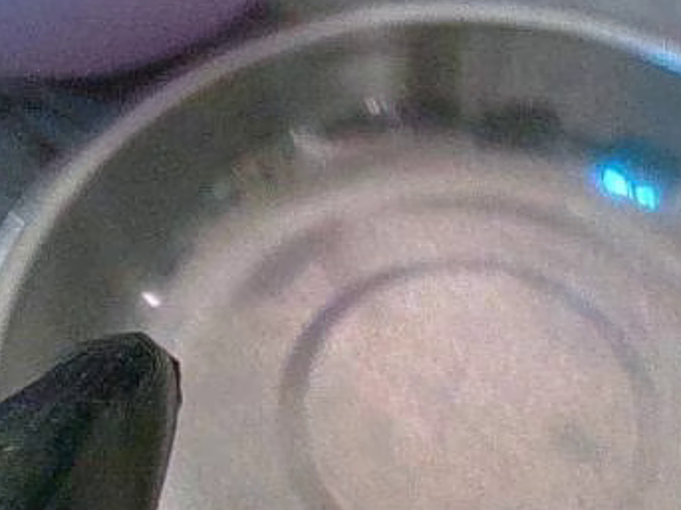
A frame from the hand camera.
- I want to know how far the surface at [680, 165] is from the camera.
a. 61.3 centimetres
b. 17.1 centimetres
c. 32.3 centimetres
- b. 17.1 centimetres
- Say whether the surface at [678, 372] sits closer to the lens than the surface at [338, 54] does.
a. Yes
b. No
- a. Yes
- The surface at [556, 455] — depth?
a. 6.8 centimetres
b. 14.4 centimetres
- b. 14.4 centimetres
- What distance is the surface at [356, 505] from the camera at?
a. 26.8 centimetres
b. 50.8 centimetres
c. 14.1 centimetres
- c. 14.1 centimetres
